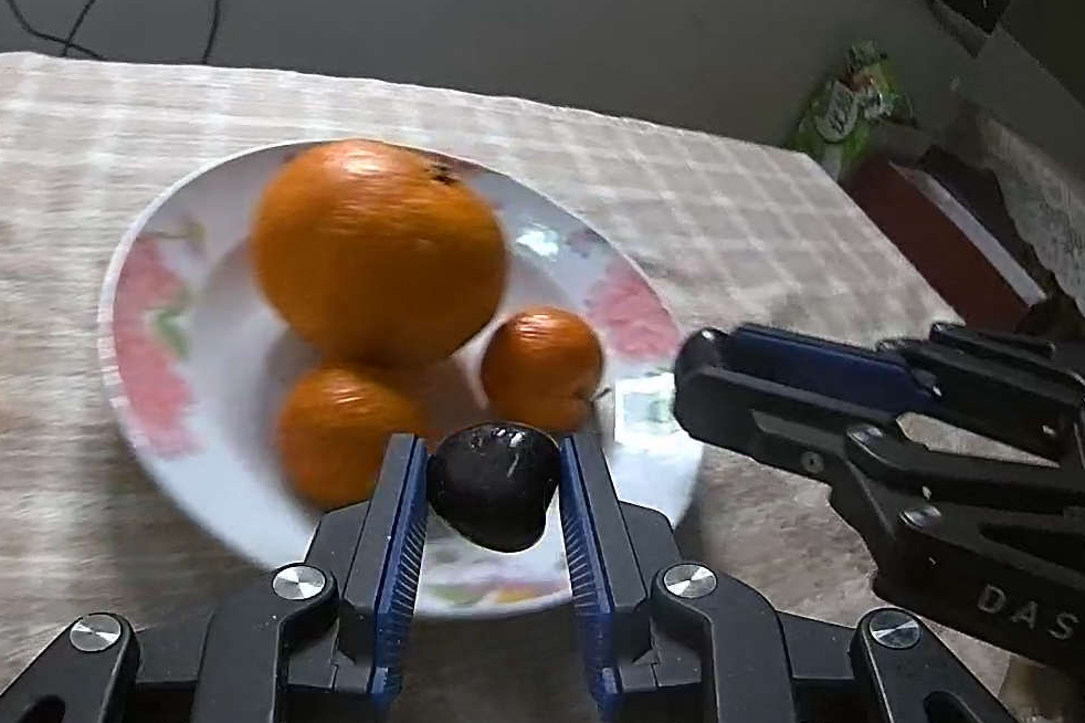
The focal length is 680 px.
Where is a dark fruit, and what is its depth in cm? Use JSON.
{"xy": [492, 479], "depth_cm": 11.3}
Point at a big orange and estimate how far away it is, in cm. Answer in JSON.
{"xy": [375, 249], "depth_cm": 15.9}
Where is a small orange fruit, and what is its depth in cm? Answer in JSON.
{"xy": [540, 359], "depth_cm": 18.8}
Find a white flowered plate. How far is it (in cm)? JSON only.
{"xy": [203, 364], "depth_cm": 17.1}
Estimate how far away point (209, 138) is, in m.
0.275
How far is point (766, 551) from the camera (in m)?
0.200
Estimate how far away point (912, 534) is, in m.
0.094
